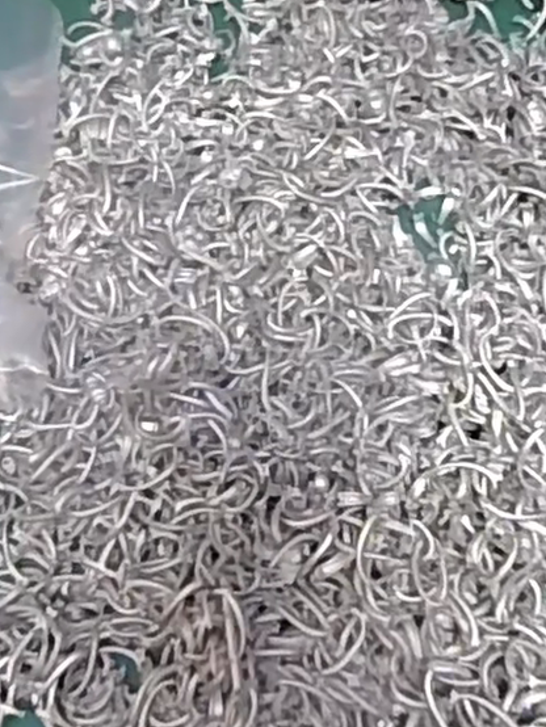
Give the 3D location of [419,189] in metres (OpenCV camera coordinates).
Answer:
(0.074, -0.091, 0.443)

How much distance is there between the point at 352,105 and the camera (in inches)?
17.26

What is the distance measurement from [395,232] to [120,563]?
0.207m

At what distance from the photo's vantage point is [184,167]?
1.409 ft

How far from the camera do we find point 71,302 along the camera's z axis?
0.389 metres

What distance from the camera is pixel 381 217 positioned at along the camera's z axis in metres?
0.423

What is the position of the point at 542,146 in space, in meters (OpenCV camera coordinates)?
(0.135, -0.111, 0.439)

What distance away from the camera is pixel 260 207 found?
0.424 meters

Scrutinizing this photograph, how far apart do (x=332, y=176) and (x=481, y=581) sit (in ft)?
0.655

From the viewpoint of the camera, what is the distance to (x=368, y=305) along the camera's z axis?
407 millimetres

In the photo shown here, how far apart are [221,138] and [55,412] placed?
16.6 centimetres

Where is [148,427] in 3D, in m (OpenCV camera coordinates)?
(-0.057, 0.027, 0.384)

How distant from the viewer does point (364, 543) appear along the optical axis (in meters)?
0.377

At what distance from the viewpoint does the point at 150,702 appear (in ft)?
1.197

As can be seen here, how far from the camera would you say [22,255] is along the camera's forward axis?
1.345 ft

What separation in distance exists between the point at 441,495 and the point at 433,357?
2.39 inches
